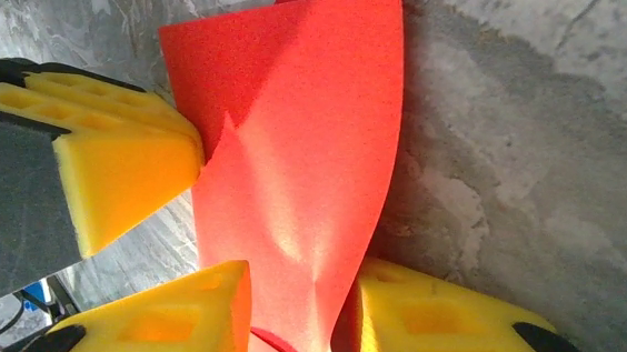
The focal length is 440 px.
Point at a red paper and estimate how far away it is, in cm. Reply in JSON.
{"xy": [290, 86], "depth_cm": 9.7}
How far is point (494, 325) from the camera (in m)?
0.062
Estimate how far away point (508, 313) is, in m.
0.066
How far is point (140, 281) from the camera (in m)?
0.241
